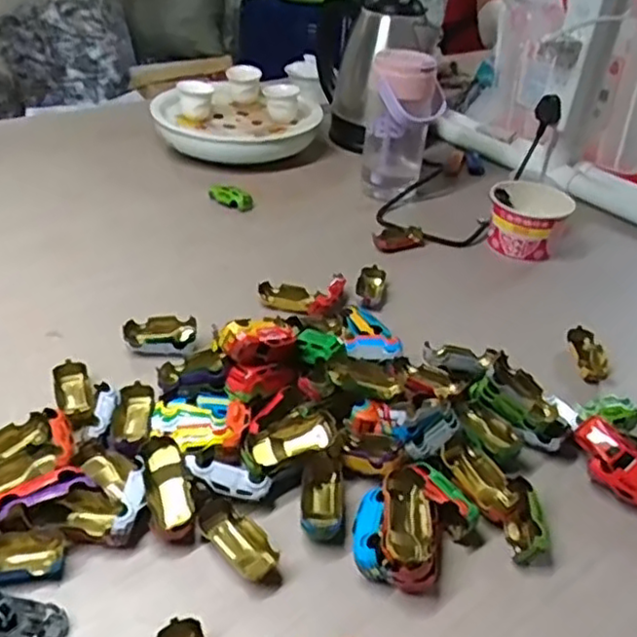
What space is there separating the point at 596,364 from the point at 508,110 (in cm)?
56.2

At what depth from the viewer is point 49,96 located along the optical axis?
7.106 ft

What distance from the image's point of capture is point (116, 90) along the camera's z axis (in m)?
2.223

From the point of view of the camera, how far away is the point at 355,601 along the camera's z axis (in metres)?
0.437

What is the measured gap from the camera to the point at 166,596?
16.76 inches

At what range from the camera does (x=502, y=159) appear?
99.0 centimetres

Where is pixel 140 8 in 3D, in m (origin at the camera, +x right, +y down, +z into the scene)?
(-0.581, -1.014, 2.227)

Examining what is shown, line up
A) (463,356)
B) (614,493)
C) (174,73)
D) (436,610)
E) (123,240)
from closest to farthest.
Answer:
(436,610)
(614,493)
(463,356)
(123,240)
(174,73)

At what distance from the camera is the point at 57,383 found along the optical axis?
0.568 m

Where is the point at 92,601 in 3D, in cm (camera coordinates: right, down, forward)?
(-13.9, 17.3, 41.8)

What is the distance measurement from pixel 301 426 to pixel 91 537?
164mm

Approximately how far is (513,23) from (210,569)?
88.9 cm

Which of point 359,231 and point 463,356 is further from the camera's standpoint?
point 359,231

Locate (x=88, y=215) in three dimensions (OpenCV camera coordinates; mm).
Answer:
(-270, -120, 798)

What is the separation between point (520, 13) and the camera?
38.58 inches

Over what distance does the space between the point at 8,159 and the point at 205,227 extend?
13.54 inches

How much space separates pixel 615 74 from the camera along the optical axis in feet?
2.938

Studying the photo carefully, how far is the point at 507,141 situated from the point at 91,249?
2.011 ft

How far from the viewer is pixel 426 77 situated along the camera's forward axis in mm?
829

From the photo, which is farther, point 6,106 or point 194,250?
point 6,106

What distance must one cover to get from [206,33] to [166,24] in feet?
0.460

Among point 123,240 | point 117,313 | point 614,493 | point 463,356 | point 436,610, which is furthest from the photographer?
point 123,240

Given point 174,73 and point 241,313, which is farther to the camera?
point 174,73
